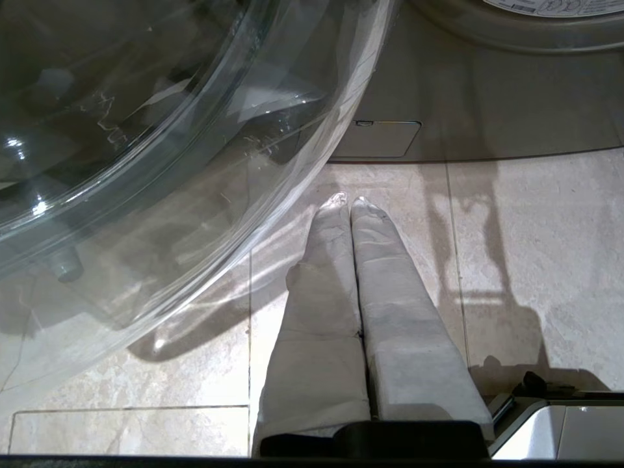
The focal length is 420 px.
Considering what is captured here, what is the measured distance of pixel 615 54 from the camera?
470 millimetres

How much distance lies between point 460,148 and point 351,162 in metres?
0.18

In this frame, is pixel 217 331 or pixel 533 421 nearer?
pixel 533 421

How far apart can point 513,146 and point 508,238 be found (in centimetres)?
15.3

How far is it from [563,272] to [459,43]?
0.45m

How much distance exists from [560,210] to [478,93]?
1.073 ft

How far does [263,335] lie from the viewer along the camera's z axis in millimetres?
653

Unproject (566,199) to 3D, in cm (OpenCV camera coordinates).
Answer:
(44.7, -6.1, 73.4)

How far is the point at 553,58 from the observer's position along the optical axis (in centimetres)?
46.9

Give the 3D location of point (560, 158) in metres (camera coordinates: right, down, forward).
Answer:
(0.449, -0.137, 0.756)

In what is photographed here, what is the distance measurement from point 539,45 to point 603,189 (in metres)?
0.41

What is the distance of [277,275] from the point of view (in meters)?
0.68

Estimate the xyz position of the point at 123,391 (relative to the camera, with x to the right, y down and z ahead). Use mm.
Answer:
(-282, 236, 622)

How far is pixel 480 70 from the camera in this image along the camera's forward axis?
1.585ft

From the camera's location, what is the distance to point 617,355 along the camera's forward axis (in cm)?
66.0

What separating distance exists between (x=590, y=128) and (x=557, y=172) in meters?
0.11

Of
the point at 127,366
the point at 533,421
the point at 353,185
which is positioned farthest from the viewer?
the point at 353,185

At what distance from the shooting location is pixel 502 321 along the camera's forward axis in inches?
26.37

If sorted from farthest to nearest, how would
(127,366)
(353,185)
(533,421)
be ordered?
(353,185) → (127,366) → (533,421)

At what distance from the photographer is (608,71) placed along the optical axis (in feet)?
1.65

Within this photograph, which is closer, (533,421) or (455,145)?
(533,421)

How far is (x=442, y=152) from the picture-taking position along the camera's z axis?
699mm

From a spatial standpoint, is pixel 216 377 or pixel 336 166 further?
pixel 336 166
